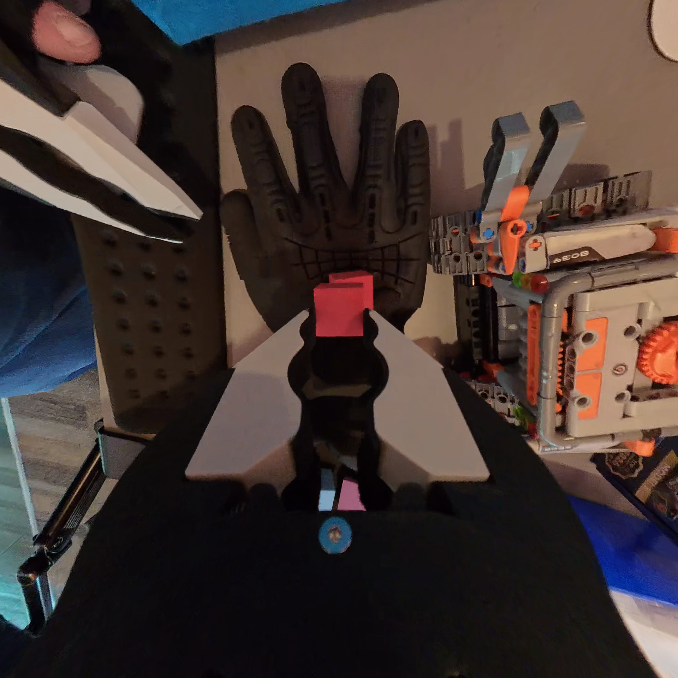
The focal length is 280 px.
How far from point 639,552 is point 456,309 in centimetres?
25.5

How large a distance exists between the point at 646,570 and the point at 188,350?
40.0cm

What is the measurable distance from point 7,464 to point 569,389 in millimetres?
2802

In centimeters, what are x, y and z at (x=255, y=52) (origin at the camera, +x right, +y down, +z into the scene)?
(-5.5, -18.8, 18.6)

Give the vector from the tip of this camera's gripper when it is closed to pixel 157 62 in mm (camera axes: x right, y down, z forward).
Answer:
(-111, -154, 21)

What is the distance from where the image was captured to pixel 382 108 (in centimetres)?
17.2

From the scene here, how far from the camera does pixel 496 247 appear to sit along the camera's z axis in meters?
0.133

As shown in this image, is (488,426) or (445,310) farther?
(445,310)

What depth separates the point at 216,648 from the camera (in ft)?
0.125

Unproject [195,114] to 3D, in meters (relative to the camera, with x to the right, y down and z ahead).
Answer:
(-0.094, -0.147, 0.186)

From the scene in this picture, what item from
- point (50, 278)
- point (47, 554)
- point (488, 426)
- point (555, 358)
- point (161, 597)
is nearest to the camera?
point (161, 597)

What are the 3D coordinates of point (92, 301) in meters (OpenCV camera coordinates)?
(-0.192, -0.030, 0.222)

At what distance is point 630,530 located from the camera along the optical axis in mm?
267

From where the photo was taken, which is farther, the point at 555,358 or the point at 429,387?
the point at 555,358

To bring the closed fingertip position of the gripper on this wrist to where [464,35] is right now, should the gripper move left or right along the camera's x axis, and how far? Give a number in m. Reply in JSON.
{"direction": "right", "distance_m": 0.078}

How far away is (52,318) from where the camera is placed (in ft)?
1.200

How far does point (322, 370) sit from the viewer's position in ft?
0.726

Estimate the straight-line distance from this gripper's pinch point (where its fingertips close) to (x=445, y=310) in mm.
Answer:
122

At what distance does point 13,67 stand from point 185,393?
0.689 ft

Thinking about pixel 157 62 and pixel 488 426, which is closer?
pixel 488 426

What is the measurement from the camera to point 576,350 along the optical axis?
12.4cm

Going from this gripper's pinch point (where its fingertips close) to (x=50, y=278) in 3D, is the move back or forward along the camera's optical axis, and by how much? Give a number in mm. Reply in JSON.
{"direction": "forward", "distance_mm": 186}

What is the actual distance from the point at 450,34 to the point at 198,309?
0.251m

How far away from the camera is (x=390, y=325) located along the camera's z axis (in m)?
0.116

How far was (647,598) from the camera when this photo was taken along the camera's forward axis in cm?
19.1

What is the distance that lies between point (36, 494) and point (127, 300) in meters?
2.614

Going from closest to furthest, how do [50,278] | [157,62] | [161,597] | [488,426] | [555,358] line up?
[161,597] → [488,426] → [555,358] → [157,62] → [50,278]
